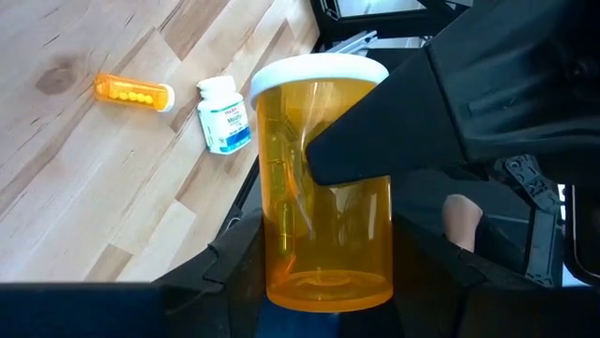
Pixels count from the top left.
**Question:** Hey, how wide's the orange white-capped bottle at x=117, y=89?
**Answer:** 23 millimeters

**Question:** Tell me the actual length of the white bottle at x=221, y=108.
**Answer:** 88 millimeters

**Question:** Order the white bottle at x=221, y=108 and the orange white-capped bottle at x=117, y=89 by distance to the camera: which is closest?
**Answer:** The orange white-capped bottle

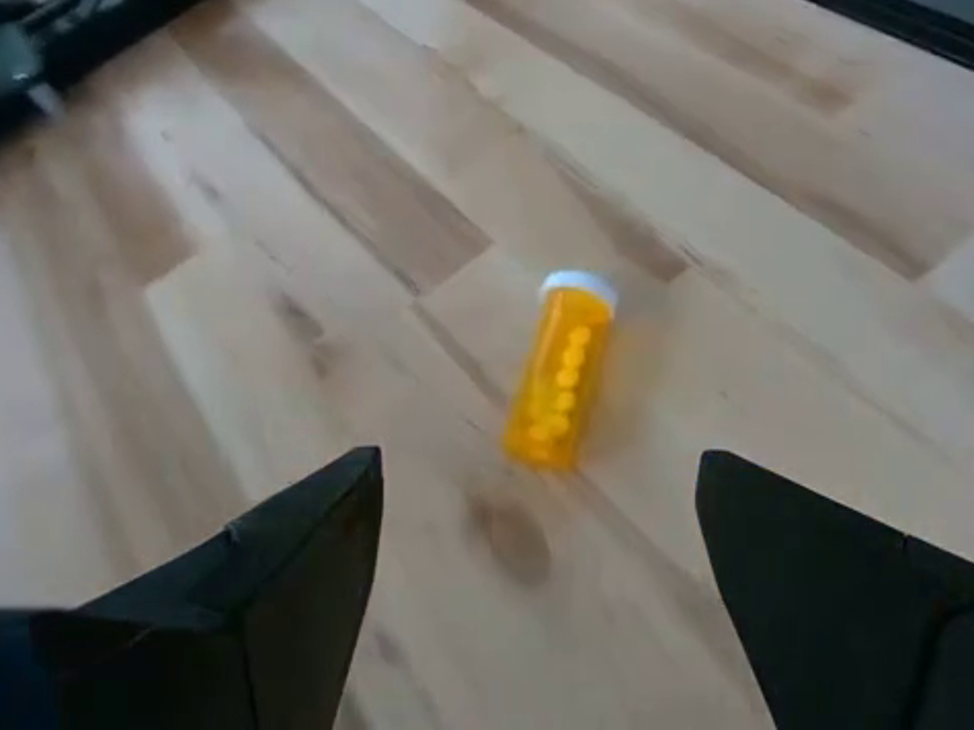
**Question:** Hey, how wide's the orange medicine bottle at x=558, y=384?
**Answer:** 24 millimeters

**Question:** Tell me the actual length of the orange medicine bottle at x=558, y=384.
**Answer:** 65 millimeters

